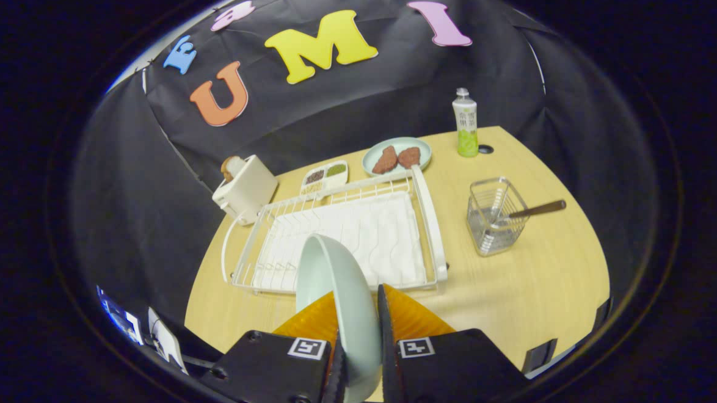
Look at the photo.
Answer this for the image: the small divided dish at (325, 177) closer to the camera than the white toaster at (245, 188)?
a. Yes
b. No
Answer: b
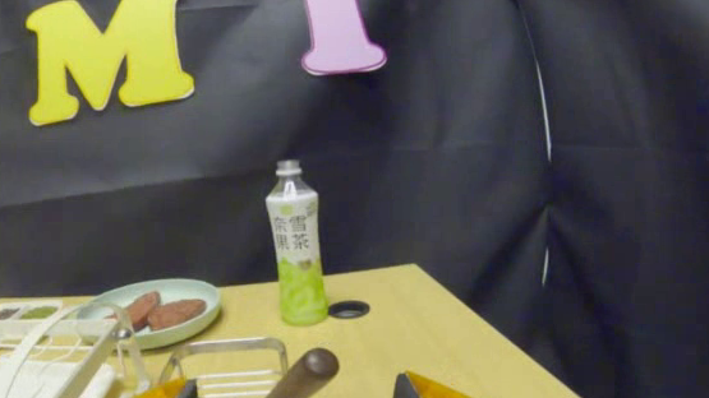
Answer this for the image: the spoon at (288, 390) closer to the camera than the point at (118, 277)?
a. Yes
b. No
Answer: a
